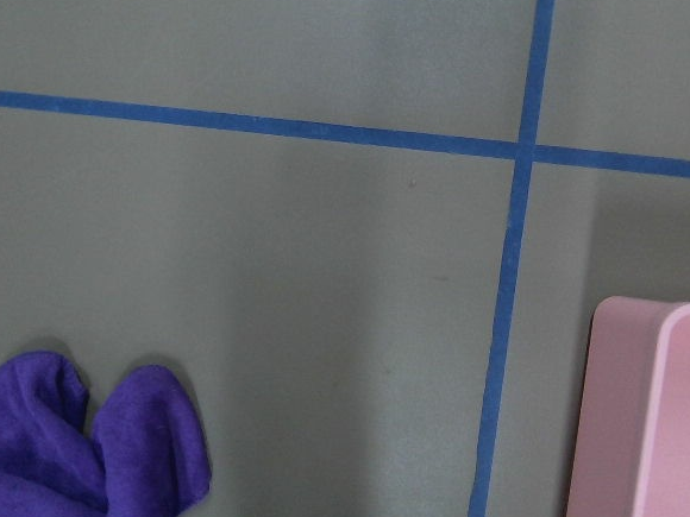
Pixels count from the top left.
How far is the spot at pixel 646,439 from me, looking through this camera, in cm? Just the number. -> 21.7
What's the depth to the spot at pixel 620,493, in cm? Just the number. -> 23.7
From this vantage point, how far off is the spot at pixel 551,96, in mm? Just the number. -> 311
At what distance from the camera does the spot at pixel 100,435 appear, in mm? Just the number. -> 311
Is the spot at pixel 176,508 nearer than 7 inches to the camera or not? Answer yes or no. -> No.
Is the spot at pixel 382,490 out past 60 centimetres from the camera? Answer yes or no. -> No.
